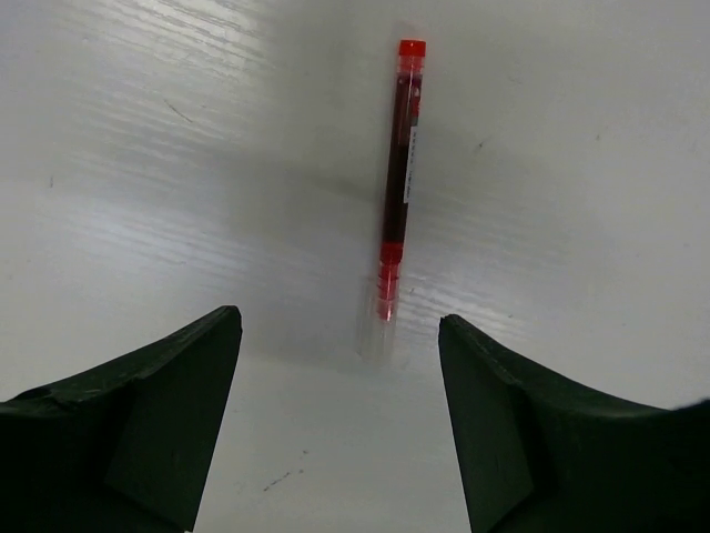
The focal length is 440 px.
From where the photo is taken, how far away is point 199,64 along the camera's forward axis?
0.497 feet

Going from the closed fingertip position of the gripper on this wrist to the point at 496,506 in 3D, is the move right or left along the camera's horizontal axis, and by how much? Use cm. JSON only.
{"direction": "right", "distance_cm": 3.5}

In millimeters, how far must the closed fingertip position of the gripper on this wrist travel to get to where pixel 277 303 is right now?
56

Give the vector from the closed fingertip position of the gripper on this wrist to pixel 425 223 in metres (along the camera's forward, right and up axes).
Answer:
(0.038, 0.036, 0.037)

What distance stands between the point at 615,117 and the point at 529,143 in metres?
0.04

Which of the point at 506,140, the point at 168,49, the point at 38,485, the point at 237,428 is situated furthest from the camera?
the point at 237,428

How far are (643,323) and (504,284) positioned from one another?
8.6cm

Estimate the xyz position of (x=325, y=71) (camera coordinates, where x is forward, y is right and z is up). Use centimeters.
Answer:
(15.7, -1.1, 7.2)

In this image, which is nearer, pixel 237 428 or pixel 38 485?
pixel 38 485

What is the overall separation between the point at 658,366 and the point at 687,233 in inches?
3.21

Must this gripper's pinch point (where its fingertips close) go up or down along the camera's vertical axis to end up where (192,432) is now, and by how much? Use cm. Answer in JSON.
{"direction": "down", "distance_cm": 2.4}

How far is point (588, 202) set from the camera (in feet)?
0.63

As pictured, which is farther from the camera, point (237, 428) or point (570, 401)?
point (237, 428)

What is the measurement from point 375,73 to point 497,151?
5.9 cm

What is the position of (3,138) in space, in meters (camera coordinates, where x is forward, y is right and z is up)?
(0.155, -0.126, 0.047)

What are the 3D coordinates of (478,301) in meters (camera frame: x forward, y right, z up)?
(0.209, 0.059, -0.015)

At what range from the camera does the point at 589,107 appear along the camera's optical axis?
173 millimetres

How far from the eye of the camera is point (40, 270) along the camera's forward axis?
0.18 metres

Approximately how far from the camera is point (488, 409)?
0.304 feet

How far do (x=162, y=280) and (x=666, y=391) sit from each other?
28.0cm

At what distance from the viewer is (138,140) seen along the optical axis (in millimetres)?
160

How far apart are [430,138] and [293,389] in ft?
0.45

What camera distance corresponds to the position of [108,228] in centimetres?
17.3

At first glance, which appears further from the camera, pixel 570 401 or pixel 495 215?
pixel 495 215

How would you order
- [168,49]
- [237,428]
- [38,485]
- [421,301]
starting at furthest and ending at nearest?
[237,428]
[421,301]
[168,49]
[38,485]

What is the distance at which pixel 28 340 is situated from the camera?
0.19 meters

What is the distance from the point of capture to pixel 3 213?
16.7 cm
